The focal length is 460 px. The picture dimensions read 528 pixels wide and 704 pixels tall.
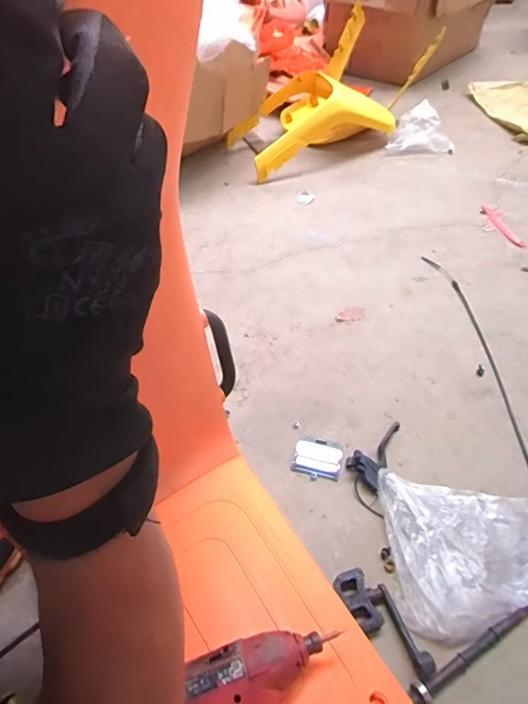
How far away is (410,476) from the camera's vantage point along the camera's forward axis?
2.776 feet

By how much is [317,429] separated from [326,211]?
0.827 m

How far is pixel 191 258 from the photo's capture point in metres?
1.306

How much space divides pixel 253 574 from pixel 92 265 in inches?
19.06

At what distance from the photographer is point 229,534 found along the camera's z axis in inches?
22.13

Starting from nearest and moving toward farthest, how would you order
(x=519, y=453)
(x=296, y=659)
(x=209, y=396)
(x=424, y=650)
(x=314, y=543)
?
1. (x=296, y=659)
2. (x=209, y=396)
3. (x=424, y=650)
4. (x=314, y=543)
5. (x=519, y=453)

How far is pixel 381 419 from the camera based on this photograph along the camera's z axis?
3.091 ft

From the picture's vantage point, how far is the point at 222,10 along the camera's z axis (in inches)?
58.61

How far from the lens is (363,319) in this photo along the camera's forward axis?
1.141m

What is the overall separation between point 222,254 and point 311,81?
0.890 metres

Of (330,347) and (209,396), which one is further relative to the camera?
(330,347)

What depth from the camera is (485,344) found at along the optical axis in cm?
107.0

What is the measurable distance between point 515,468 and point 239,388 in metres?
0.550

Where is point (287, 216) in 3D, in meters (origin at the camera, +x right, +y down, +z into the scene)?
(0.074, -0.427, 1.451)

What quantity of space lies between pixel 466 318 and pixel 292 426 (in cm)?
53.5

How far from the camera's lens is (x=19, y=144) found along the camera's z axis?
143 millimetres

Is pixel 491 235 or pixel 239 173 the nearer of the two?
pixel 491 235

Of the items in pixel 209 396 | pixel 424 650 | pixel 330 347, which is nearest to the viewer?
pixel 209 396

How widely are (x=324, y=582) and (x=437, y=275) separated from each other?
940 mm

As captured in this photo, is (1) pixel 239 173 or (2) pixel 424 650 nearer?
(2) pixel 424 650

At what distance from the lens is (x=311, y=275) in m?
1.259

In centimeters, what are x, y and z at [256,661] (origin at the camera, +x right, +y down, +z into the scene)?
(-0.7, 27.7, 41.2)

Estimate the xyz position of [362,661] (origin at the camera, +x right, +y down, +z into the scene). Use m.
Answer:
(0.103, 0.322, 0.478)
